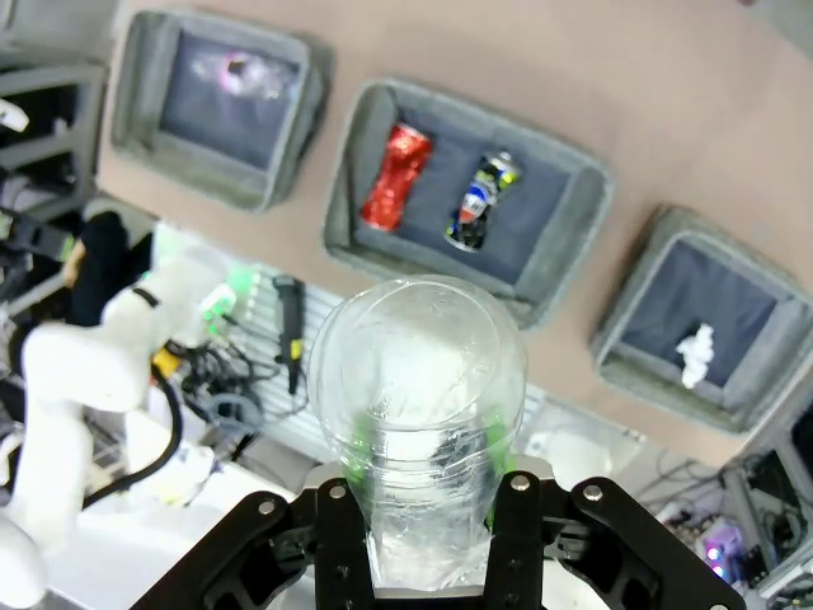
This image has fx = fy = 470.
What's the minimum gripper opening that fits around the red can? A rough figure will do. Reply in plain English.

Roughly 40 mm.

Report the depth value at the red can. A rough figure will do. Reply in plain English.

Roughly 494 mm.

